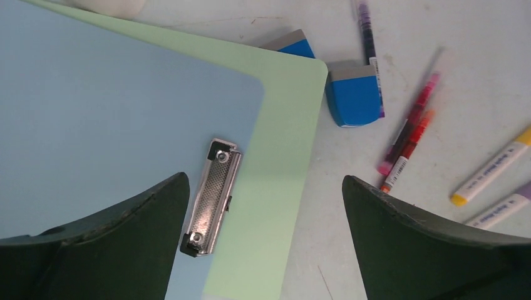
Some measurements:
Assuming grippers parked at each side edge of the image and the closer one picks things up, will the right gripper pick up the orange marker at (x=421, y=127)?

Yes

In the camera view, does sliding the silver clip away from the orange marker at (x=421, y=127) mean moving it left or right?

Left

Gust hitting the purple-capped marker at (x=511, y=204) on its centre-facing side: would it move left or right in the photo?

Right

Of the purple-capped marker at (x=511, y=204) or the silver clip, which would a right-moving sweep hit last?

The purple-capped marker

